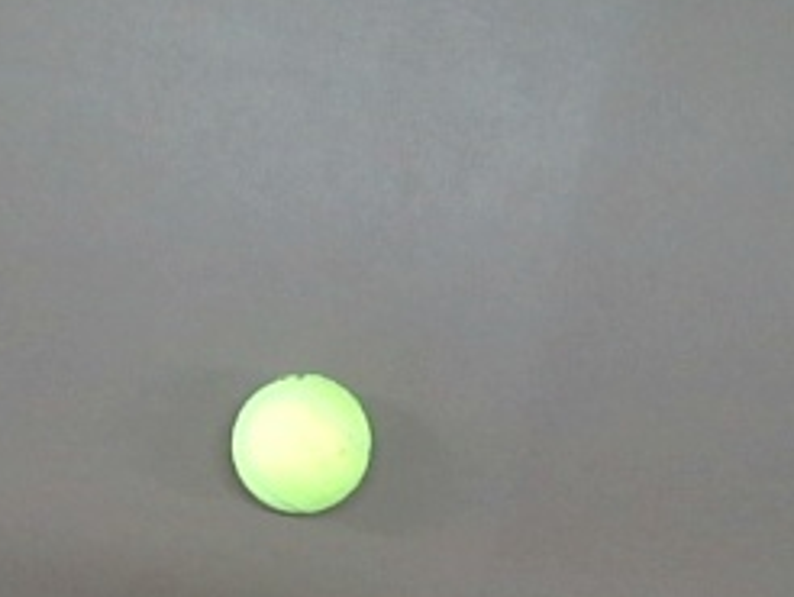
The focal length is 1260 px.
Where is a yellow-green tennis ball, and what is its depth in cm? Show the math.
Pixel: (305, 434)
Opposite edges: (301, 375), (301, 511)
Span in the image = 511 - 375 = 136 px
True span ≈ 6.4 cm
Distance = focal length * true span / span in the image = 1260 * 6.4 / 136 = 59.3 cm
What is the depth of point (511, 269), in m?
0.616
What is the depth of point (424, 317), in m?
0.620
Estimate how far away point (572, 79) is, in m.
0.602
